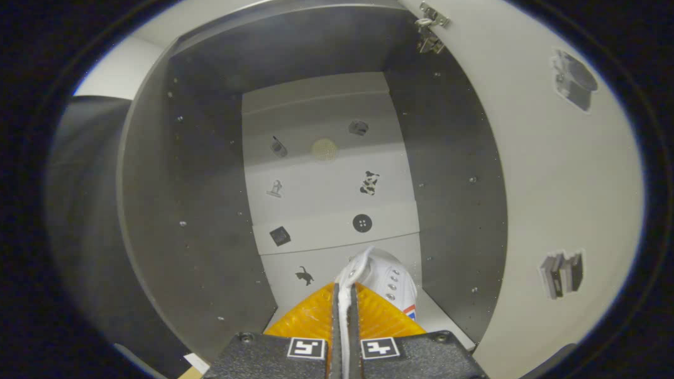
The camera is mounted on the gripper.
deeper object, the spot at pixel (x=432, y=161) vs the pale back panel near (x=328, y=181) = the pale back panel near (x=328, y=181)
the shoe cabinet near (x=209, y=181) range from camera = 270 mm
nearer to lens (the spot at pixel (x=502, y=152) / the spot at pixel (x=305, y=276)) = the spot at pixel (x=502, y=152)
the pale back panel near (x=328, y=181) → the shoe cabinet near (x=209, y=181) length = 212 mm
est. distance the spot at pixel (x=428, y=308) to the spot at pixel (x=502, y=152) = 326 mm
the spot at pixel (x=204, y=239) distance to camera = 228 mm
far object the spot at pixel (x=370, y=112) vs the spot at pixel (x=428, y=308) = the spot at pixel (x=370, y=112)
